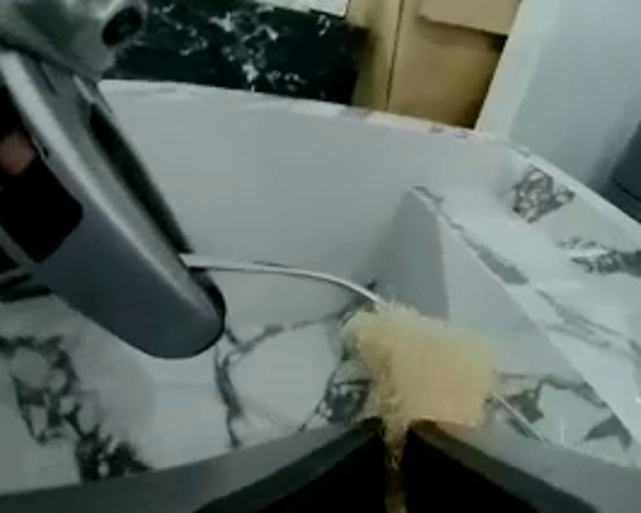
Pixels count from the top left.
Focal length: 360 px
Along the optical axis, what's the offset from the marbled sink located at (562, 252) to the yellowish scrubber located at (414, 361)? -10 centimetres
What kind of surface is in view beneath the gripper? It is a white basin-like surface with dark marble veining.
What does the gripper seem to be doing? It seems to be using a fuzzy scrubber to clean the basin.
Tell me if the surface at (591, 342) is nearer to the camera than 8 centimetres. no
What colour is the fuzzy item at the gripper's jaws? Pale yellow
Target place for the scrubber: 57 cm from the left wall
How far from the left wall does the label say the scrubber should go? 57 cm
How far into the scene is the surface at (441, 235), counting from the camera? 22 centimetres
